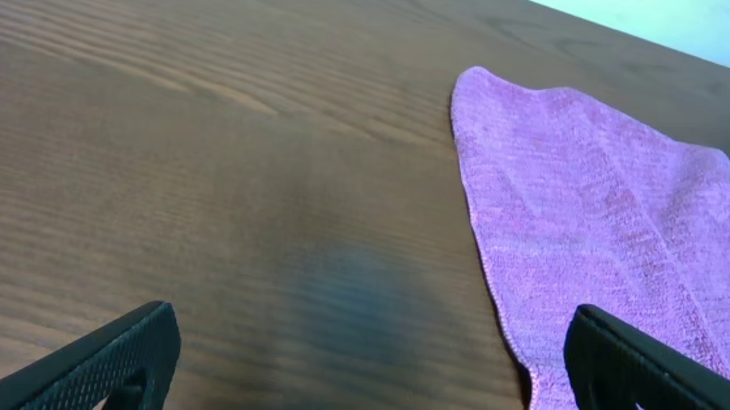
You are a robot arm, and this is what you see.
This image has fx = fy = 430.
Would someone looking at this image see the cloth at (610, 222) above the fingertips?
Yes.
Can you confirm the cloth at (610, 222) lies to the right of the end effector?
Yes.
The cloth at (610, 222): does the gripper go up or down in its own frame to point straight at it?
Shift down.
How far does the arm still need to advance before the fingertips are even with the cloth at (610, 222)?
Around 215mm forward.
